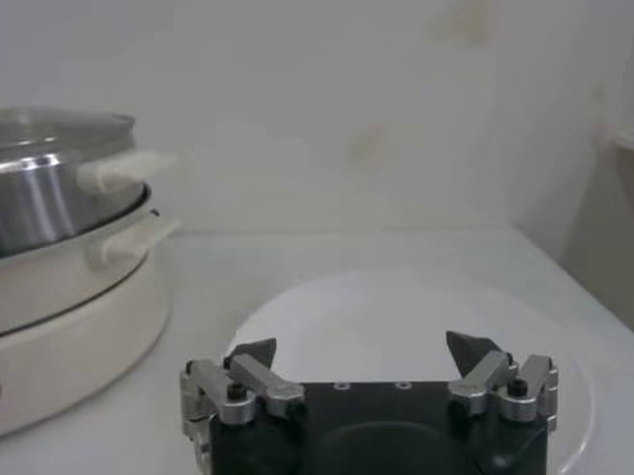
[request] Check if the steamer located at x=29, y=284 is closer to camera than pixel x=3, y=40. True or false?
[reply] True
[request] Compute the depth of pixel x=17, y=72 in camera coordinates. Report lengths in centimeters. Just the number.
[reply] 65.5
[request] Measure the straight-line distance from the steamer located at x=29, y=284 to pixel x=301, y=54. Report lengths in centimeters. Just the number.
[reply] 47.6
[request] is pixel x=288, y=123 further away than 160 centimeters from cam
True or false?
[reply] False
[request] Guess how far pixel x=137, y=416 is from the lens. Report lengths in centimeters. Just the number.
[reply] 35.9
